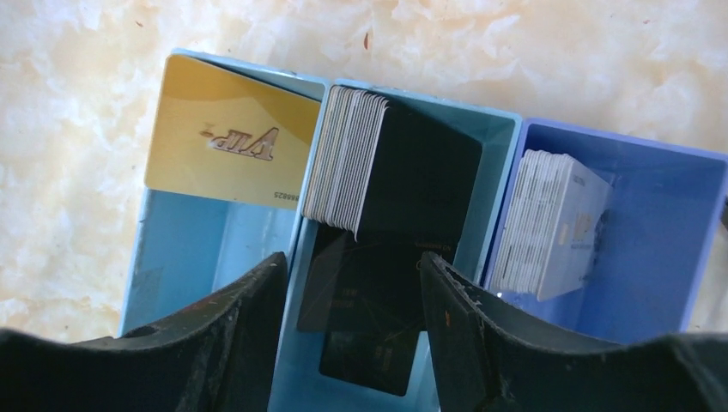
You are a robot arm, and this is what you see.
What's the approach-axis offset to the gold card near (236, 124) from the fingertips?

In the gripper's forward direction, the gap from the tips to the gold card near (236, 124) measures 5.2 centimeters.

Relative to the TCP, is the gold card near (236, 124) off to the right? True or false?

false

how far is the hand from the black card near (367, 360) at the finger tips

Distance from the fingertips to the black card near (367, 360): 9.9 centimeters.

